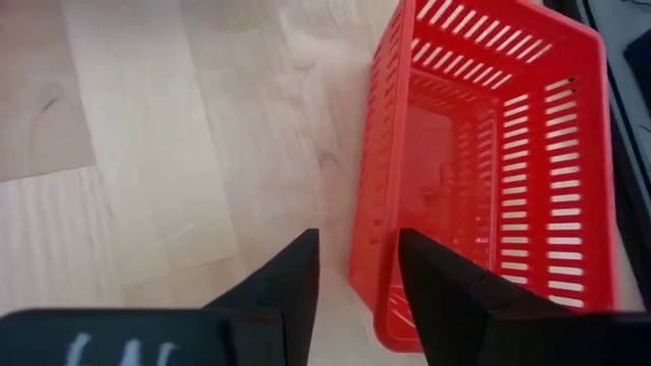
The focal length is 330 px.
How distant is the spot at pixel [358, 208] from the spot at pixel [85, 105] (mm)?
123 millimetres.
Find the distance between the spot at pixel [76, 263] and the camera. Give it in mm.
122 millimetres.
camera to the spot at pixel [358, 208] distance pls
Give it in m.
0.157 metres.
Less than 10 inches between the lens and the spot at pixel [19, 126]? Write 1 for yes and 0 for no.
1
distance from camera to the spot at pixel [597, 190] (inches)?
5.7 inches.
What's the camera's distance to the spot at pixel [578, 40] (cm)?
15.0 centimetres.
